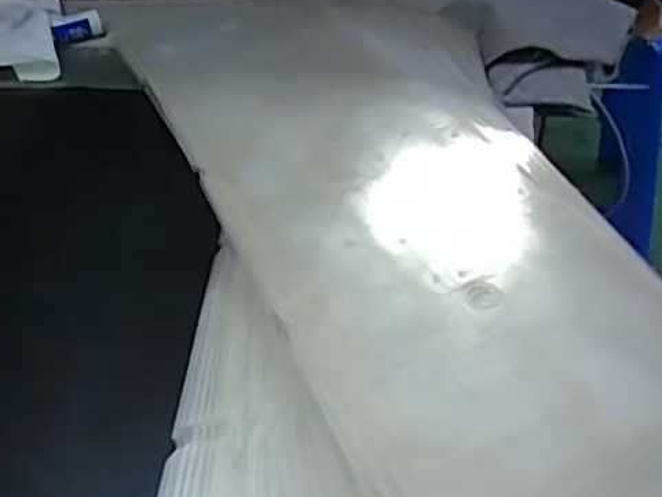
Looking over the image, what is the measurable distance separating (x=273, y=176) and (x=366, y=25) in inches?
5.98

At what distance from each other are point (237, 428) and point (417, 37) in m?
0.260

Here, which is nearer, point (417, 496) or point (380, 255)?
point (417, 496)

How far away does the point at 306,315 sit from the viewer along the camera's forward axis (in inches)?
11.17

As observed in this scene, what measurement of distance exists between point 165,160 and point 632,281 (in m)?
0.215

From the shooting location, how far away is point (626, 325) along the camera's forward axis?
27.8 centimetres

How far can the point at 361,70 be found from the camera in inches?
15.97

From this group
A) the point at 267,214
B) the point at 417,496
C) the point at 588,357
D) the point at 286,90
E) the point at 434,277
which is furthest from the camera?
the point at 286,90

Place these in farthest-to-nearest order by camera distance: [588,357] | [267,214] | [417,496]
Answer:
[267,214] > [588,357] > [417,496]

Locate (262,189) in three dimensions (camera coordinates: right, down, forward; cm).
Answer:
(-3.0, -2.6, 33.7)

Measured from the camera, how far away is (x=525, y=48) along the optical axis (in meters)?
0.434

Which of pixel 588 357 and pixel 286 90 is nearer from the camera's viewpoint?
pixel 588 357

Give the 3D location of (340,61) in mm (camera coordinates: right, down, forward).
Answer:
(5, -99, 413)

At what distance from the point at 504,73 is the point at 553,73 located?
0.125 feet

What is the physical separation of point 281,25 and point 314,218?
0.177m

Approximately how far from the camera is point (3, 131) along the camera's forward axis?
1.544 ft

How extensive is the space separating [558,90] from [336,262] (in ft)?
0.730

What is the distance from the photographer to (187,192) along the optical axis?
361mm

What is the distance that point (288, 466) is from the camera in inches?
9.76

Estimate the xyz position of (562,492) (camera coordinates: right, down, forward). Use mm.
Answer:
(64, 67, 225)

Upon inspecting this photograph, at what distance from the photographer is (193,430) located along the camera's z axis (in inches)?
10.69

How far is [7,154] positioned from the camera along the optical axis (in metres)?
0.462

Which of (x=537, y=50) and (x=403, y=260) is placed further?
(x=537, y=50)
